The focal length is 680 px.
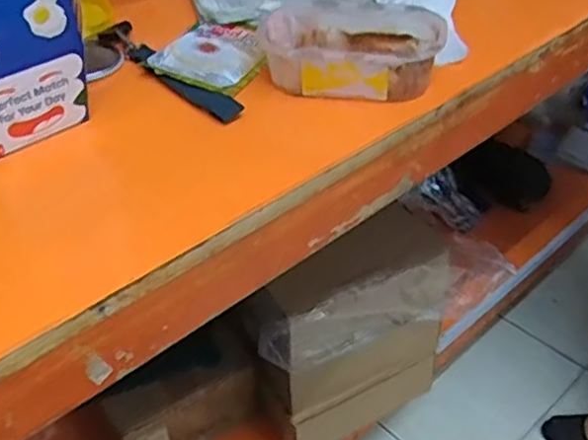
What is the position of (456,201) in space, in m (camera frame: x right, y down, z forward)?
(0.334, -0.037, 1.391)

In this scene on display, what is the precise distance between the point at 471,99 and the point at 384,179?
0.12 metres

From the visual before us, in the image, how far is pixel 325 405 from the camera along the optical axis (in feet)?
3.37

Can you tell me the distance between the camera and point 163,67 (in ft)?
1.89

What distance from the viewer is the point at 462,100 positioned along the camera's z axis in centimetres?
57.0

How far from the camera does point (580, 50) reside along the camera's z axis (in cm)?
68.9

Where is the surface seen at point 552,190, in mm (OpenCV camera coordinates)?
(602, -68, 1569)

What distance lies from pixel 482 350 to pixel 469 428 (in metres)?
0.21

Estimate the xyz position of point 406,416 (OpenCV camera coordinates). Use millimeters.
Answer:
(223, 390, 1328)

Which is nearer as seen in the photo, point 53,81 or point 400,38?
point 53,81

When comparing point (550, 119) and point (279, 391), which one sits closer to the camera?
point (279, 391)

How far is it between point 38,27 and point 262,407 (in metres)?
0.77

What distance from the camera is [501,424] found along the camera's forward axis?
1.28 metres

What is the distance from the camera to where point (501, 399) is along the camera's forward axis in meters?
1.33

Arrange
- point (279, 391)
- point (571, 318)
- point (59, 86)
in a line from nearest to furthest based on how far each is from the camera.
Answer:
1. point (59, 86)
2. point (279, 391)
3. point (571, 318)

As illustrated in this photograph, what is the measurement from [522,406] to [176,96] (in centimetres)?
104.4

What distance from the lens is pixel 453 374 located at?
139.8cm

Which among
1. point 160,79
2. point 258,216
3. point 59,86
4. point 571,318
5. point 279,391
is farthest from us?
point 571,318

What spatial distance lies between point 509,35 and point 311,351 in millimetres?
660

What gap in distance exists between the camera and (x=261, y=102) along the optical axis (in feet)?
1.78

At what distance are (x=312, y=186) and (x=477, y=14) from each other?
2.665 feet

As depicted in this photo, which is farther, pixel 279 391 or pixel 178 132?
pixel 279 391

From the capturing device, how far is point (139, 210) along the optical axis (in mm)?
549
